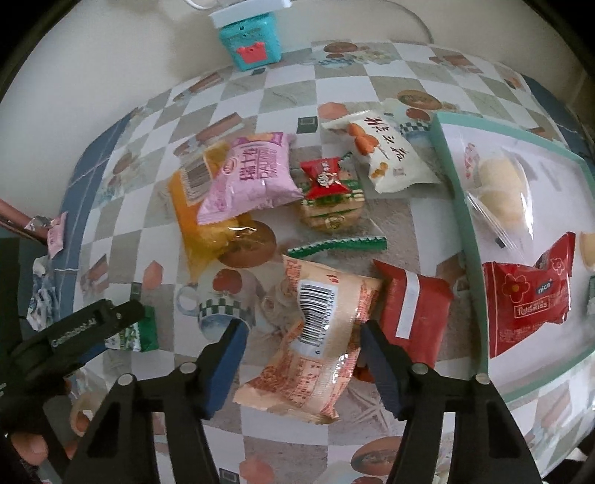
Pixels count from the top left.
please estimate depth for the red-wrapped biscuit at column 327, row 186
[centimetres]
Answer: 13.6cm
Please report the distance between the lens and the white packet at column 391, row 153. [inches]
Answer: 5.7in
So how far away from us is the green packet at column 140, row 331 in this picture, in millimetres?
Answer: 154mm
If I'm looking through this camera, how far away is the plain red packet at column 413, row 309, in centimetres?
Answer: 11.7cm
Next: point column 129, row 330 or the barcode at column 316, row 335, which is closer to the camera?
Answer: The barcode at column 316, row 335
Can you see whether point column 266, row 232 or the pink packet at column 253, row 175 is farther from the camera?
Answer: Point column 266, row 232
